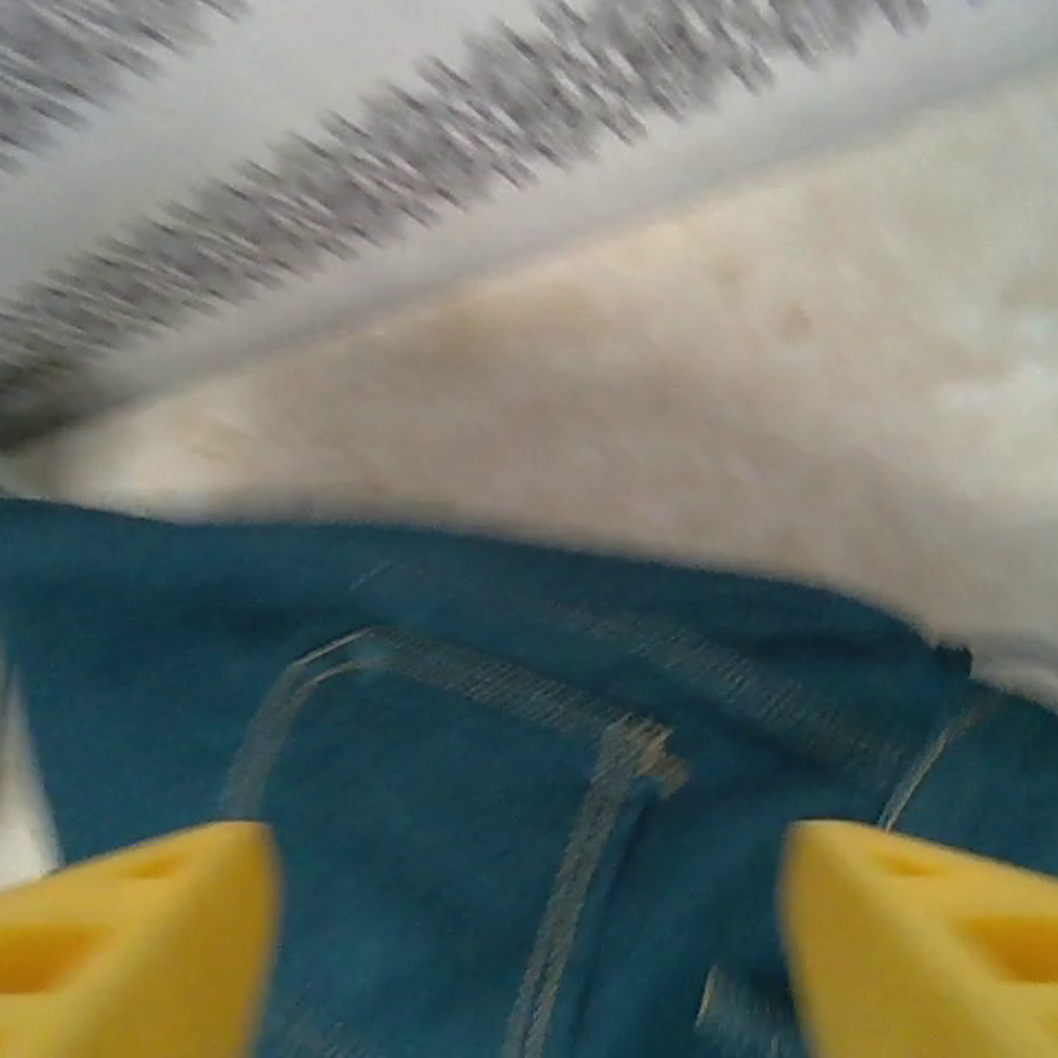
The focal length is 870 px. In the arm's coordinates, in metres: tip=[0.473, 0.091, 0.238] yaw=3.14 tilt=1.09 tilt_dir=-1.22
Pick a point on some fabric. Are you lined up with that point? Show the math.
Fabric: pixel (527, 761)
Where the gripper would land if lowered vertically: (932, 970)
Offset right in the image ≈ -0.108 m
Offset up in the image ≈ 0.069 m
Image right, in the arm's axes = (cos(yaw), sin(yaw)) = (cos(3.14), sin(3.14)) = (-1.000, 0.002)
Image up, in the arm's axes = (-sin(yaw), cos(yaw)) = (-0.002, -1.000)
Move = offset right × image right + offset up × image up = -0.108 × (-1.000, 0.002) + 0.069 × (-0.002, -1.000) = (0.108, -0.069) m
New position = tip + move = (0.473, 0.091) + (0.108, -0.069) = (0.581, 0.022) m
Distance to move = √(0.108² + (-0.069)²) = 0.128 m
Lined up (within 0.02 m)? 0.128 ≥ 0.02, so no
